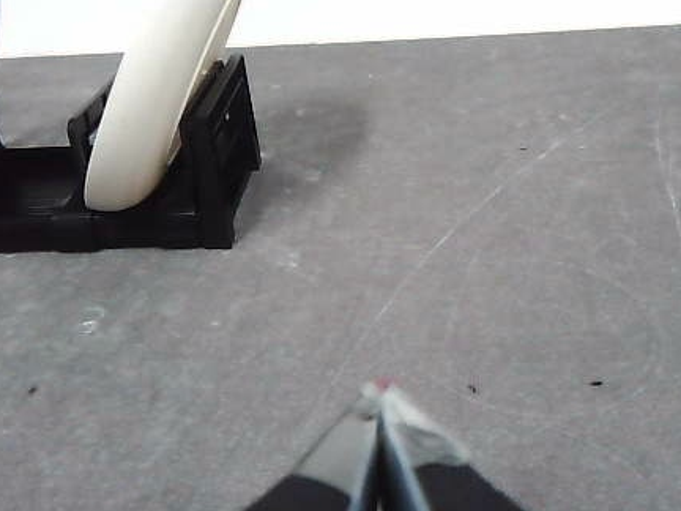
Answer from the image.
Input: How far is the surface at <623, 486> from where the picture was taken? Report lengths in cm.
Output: 25.0 centimetres
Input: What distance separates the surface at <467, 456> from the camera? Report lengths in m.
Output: 0.269 metres
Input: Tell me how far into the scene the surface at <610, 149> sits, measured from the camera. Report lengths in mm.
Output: 482 millimetres
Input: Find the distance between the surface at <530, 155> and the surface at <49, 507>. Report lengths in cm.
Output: 36.1 centimetres
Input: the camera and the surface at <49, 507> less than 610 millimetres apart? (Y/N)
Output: Y
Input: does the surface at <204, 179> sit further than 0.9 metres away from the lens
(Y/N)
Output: N
